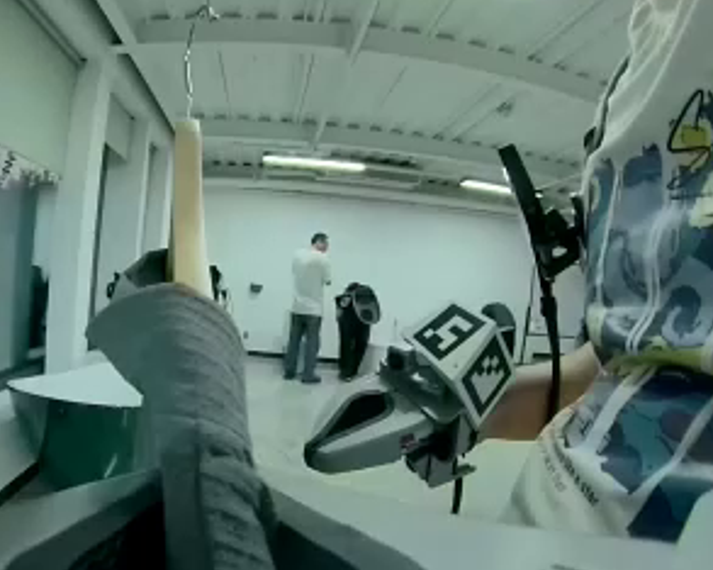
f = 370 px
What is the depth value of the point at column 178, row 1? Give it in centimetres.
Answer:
I'd say 176.2 cm.
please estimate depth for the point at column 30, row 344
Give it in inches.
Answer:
About 68.1 in.
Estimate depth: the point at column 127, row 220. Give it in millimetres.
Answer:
Depth: 2681 mm.
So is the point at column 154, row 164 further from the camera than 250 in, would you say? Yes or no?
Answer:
No
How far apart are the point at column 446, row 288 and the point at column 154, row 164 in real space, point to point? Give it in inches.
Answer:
They're about 167.2 in apart.
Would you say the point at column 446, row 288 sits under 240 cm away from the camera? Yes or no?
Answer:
No
